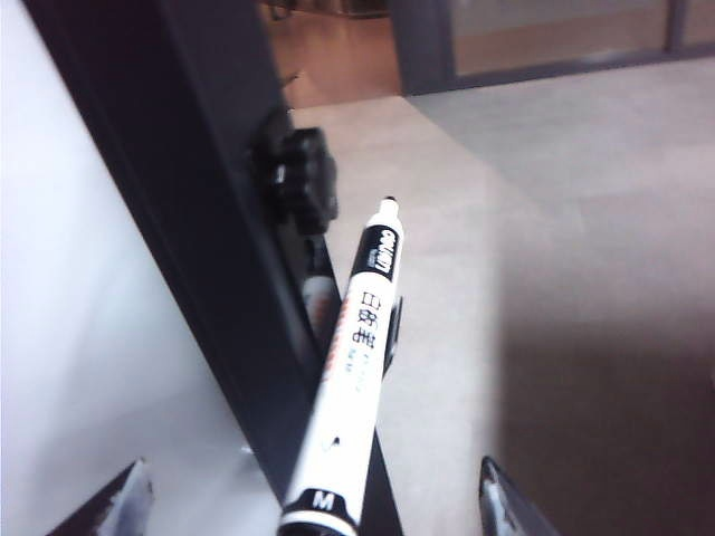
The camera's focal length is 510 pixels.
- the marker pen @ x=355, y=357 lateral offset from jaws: Right 0.6 centimeters.
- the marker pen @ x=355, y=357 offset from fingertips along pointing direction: 3.6 centimeters.
